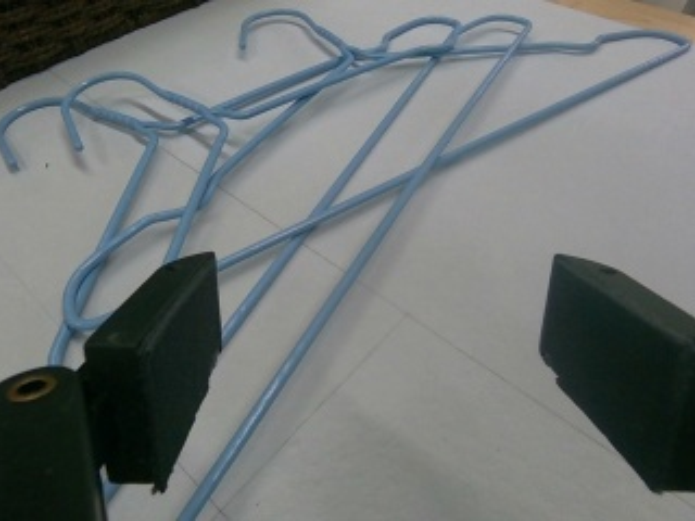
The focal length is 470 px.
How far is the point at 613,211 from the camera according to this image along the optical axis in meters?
0.217

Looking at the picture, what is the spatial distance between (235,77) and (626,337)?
27.6 centimetres

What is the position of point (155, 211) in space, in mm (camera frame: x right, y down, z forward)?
(-90, -23, 218)

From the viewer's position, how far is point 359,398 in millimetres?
160

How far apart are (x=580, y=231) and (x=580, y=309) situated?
0.137 m

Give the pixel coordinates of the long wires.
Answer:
(368,196)

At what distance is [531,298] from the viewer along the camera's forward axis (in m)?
0.186

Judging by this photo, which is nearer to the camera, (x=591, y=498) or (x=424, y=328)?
(x=591, y=498)

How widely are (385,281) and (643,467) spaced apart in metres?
0.123

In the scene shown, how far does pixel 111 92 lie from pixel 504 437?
28.3 cm

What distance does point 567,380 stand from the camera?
0.093 metres

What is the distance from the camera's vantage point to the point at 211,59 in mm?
307

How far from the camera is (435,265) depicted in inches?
7.74

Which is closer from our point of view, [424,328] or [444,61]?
[424,328]

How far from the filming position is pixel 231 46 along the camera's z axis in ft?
1.046

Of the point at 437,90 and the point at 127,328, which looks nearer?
the point at 127,328

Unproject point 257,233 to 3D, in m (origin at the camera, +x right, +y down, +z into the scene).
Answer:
(-0.040, -0.012, 0.208)

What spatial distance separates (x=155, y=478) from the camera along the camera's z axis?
7.0cm
